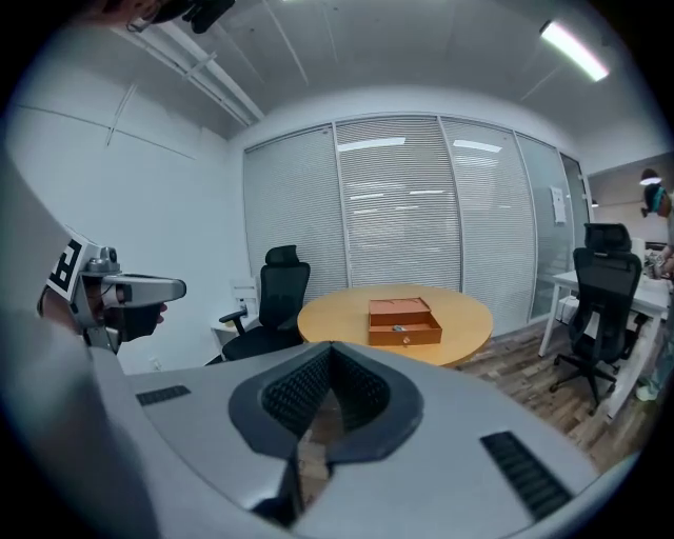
depth of pixel (360, 291)
1: 0.29 metres 2: 1.20 metres 3: 0.59 metres
Answer: 2
Which of the box at (403, 321) and pixel (321, 284) is at the greater distance from the camera?
1: pixel (321, 284) 2: the box at (403, 321)
Answer: 1
Guess how far pixel (207, 346) is from the lens.
1: 2.25 metres 2: 0.67 metres 3: 0.37 metres 4: 1.23 metres
Answer: 4
In the actual world, the box at (403, 321) is how far from pixel (221, 222)?
1: 1.99 metres 2: 3.03 metres
Answer: 1
How far is it from pixel (398, 143) over to pixel (207, 346)?
1: 0.81 metres 2: 2.75 metres 3: 1.49 metres 4: 0.44 metres
Answer: 2
Looking at this photo, what's the depth of pixel (398, 143)?
1: 2.37 metres 2: 1.25 metres
Answer: 2
how far away is pixel (221, 222) from the camera in this shot
1: 0.88 metres 2: 0.50 metres 3: 0.28 metres 4: 1.55 metres
Answer: 4
